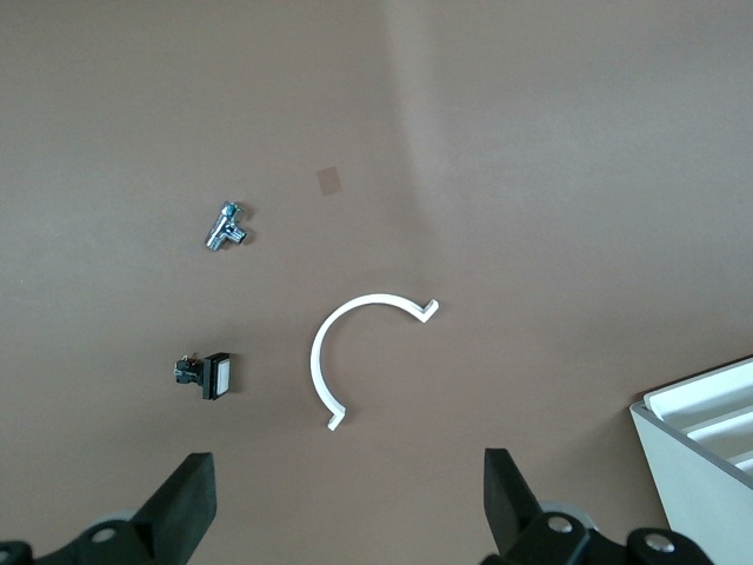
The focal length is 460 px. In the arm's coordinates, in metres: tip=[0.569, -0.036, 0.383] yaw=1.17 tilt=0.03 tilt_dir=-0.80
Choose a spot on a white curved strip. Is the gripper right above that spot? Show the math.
White curved strip: pixel (401, 303)
Going straight down, the gripper lands at: (375, 302)
Gap right in the image ≈ 0.031 m
Gap up in the image ≈ -0.001 m
Image right, in the arm's axes = (cos(yaw), sin(yaw)) = (cos(1.17), sin(1.17)) = (0.390, 0.921)
Image up, in the arm's axes = (-sin(yaw), cos(yaw)) = (-0.921, 0.390)
Move = gap right × image right + gap up × image up = 0.031 × (0.390, 0.921) + (-0.001) × (-0.921, 0.390) = (0.013, 0.028) m
New position = tip + move = (0.569, -0.036) + (0.013, 0.028) = (0.582, -0.008) m
Distance to move = √(0.013² + 0.028²) = 0.031 m
Lined up (within 0.02 m)? 0.031 ≥ 0.02, so no
